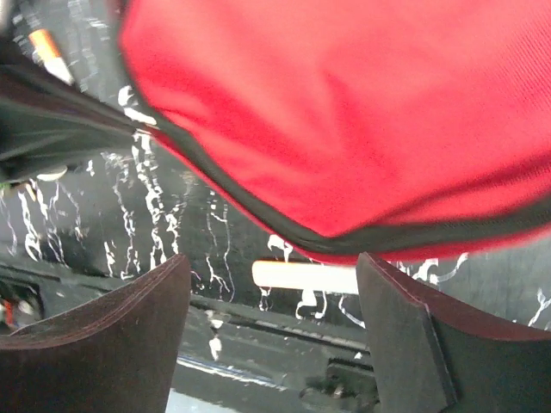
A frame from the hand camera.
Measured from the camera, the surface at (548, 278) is 26.4cm away.
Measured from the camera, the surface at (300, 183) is 22.9cm away.
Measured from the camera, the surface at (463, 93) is 17.4cm away.
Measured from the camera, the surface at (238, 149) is 23.5cm away.
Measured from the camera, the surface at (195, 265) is 38.9cm away.
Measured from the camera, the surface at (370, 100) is 19.4cm away.
